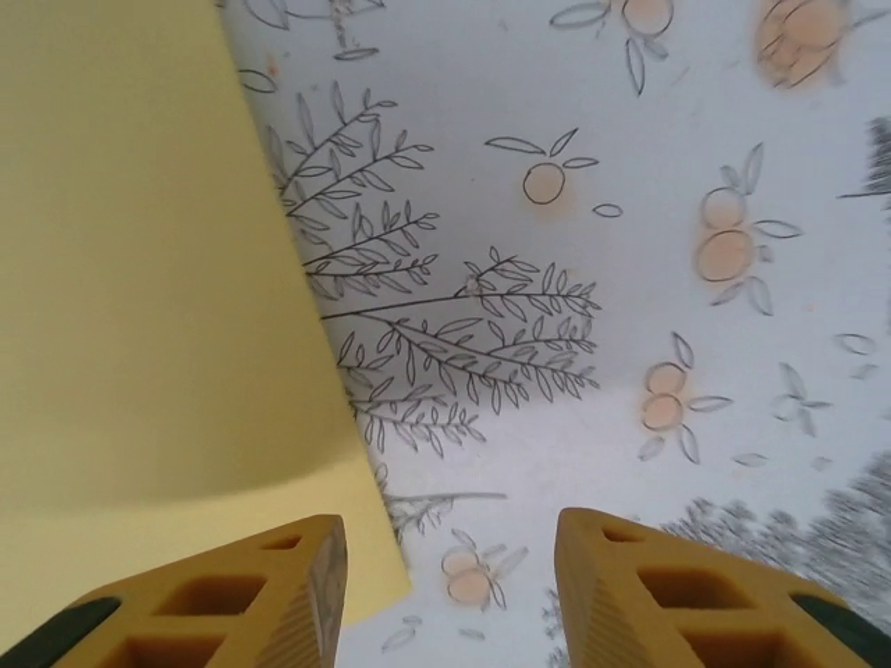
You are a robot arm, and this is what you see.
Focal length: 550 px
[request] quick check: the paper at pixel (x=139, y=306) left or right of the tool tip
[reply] Left for the paper at pixel (x=139, y=306).
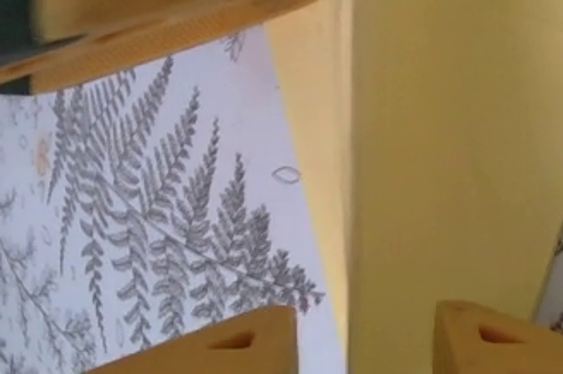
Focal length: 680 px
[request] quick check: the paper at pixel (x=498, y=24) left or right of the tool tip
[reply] Right for the paper at pixel (x=498, y=24).
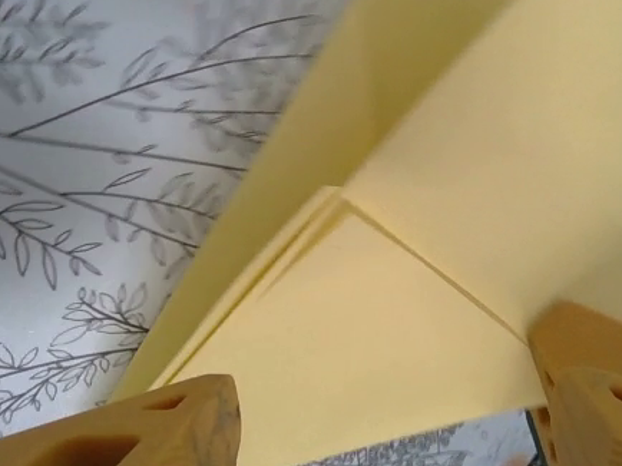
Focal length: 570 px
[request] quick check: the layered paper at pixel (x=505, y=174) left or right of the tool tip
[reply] Right for the layered paper at pixel (x=505, y=174).
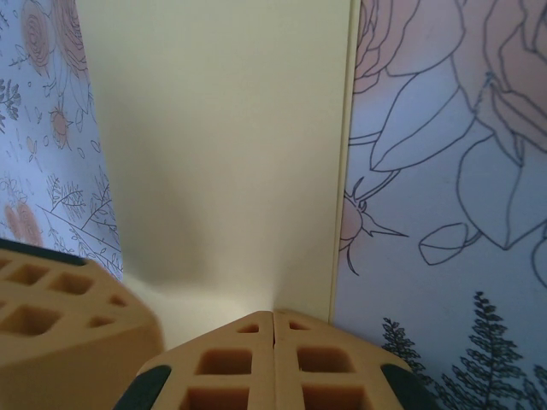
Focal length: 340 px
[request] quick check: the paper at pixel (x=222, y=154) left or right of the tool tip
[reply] Left for the paper at pixel (x=222, y=154).
